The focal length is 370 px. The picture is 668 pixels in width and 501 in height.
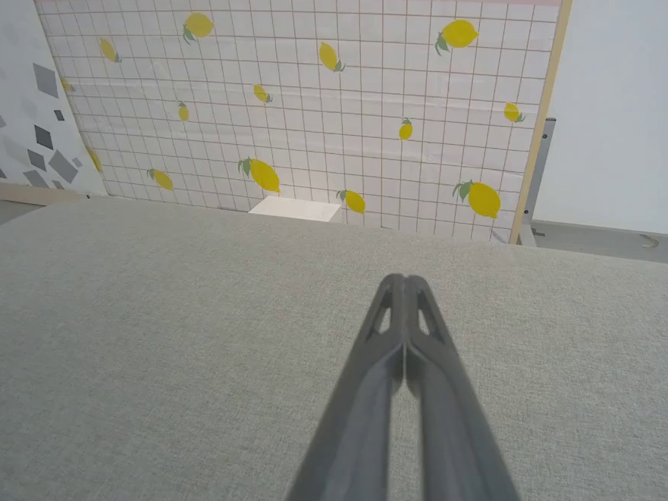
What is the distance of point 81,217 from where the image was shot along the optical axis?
0.546m

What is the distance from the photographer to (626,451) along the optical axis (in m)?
0.195

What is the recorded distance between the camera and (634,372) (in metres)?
0.240

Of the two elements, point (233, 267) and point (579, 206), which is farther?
point (579, 206)

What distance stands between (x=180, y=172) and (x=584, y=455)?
3.865 ft

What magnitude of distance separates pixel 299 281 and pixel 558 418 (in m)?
0.240

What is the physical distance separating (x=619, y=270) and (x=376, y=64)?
0.658 m

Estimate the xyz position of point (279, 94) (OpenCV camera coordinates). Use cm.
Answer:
(-12.8, -37.6, 92.3)

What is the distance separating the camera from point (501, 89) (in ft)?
2.424

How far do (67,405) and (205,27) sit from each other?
2.917 feet

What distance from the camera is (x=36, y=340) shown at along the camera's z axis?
325mm

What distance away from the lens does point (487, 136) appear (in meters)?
0.796

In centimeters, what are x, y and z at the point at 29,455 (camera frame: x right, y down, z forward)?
(-18.2, 12.4, 24.2)

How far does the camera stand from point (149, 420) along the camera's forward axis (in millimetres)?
253

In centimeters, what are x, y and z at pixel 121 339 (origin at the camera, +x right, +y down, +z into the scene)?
(-16.4, 7.0, 31.5)

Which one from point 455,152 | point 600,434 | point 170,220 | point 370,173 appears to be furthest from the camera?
point 370,173

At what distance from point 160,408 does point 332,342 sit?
121mm

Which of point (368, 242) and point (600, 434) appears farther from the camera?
point (368, 242)

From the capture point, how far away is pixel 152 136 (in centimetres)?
112.2

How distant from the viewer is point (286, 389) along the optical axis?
260 millimetres

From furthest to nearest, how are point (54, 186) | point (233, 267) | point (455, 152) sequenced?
point (54, 186)
point (455, 152)
point (233, 267)

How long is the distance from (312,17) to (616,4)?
2.198 ft

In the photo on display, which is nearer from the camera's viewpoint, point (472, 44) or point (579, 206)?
point (472, 44)
